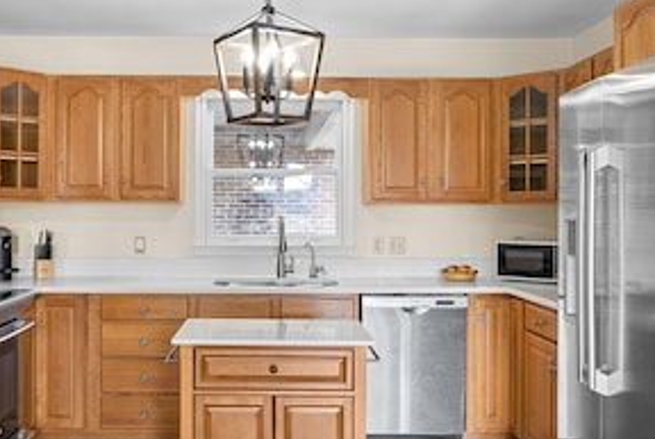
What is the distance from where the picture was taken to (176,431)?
163 inches

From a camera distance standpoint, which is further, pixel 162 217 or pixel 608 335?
pixel 162 217

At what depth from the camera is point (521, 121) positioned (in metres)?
4.59

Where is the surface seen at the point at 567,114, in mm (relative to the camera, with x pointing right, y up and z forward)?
(929, 410, 2888)

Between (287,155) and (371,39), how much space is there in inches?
37.5

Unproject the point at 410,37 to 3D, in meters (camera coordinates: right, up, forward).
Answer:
(0.54, 1.20, 4.81)

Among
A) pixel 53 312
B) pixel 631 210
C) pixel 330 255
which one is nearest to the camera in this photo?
pixel 631 210

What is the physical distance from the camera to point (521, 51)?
492cm

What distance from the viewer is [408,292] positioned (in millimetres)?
4216

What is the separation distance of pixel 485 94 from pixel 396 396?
196 centimetres

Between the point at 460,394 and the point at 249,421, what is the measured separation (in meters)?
1.98

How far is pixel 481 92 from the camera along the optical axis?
4636 millimetres

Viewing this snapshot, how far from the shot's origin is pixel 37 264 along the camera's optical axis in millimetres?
4429

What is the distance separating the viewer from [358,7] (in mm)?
4083

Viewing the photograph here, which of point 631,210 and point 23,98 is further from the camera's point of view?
point 23,98

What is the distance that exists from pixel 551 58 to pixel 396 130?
1210mm

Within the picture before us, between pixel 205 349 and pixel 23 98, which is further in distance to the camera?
pixel 23 98

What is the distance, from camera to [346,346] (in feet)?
8.48

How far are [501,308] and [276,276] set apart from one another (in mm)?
1417

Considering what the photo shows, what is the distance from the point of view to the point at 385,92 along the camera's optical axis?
4607 mm

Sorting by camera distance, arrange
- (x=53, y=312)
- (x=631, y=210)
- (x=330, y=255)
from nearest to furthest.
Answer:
(x=631, y=210)
(x=53, y=312)
(x=330, y=255)

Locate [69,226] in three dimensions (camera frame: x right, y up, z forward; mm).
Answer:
(-1715, -45, 4688)

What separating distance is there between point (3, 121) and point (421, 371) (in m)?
2.89
